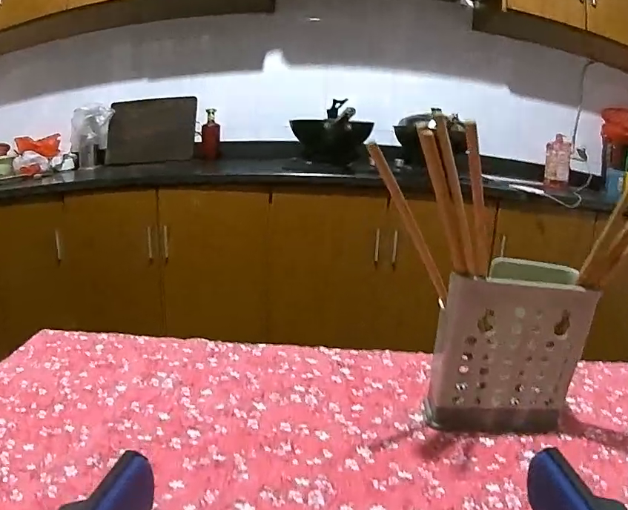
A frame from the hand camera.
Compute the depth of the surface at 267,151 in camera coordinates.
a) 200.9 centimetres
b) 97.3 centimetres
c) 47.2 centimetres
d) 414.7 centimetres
a
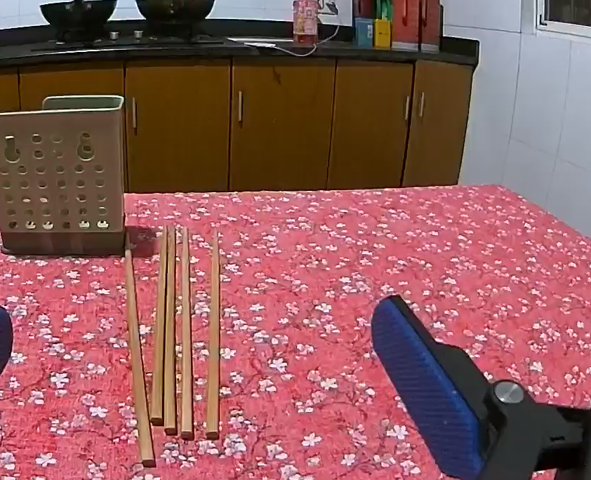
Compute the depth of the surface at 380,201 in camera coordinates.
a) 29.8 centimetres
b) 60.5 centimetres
b
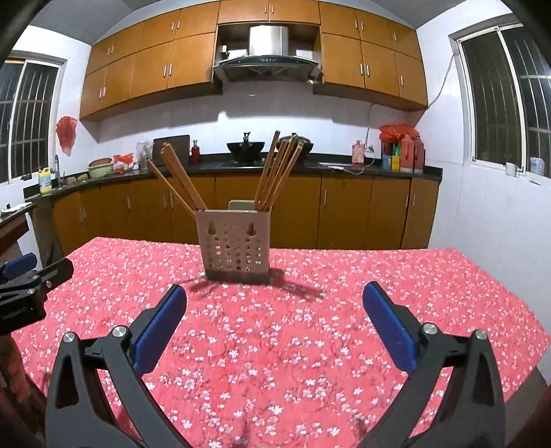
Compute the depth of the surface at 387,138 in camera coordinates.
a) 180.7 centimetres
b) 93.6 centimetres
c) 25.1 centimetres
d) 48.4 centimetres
a
